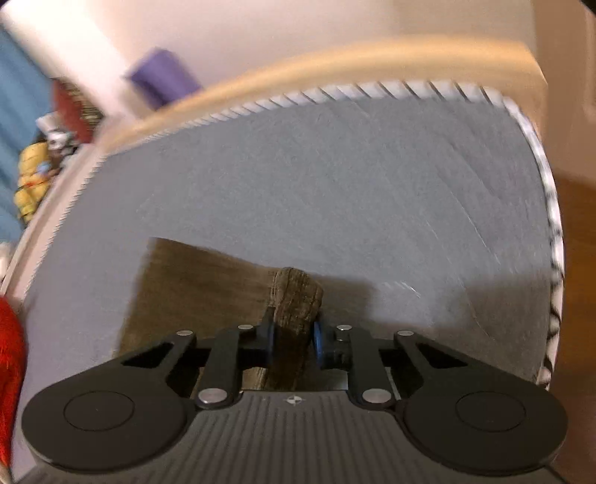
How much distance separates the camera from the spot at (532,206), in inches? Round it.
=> Close to 8 in.
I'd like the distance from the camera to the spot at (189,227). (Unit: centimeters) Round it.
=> Somewhere near 42 cm.
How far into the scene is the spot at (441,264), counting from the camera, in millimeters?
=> I'd say 222 mm.
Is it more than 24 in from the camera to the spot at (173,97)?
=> Yep
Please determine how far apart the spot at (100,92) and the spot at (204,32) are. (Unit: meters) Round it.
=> About 0.66 m apart.
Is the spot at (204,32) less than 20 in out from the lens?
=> Nope
